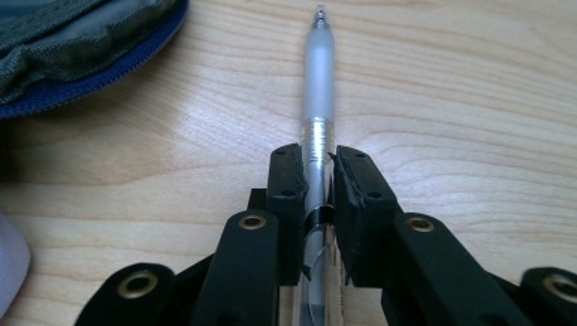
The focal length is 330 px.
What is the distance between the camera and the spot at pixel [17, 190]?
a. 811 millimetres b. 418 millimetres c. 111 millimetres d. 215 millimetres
c
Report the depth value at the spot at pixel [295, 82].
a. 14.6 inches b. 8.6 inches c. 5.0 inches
c
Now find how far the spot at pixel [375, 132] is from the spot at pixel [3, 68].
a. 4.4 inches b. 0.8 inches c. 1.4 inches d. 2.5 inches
a
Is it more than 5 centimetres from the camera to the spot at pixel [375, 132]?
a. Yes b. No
a
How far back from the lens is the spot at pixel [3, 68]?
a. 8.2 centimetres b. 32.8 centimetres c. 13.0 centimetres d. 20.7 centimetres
a
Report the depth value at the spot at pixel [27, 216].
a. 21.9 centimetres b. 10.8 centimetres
b
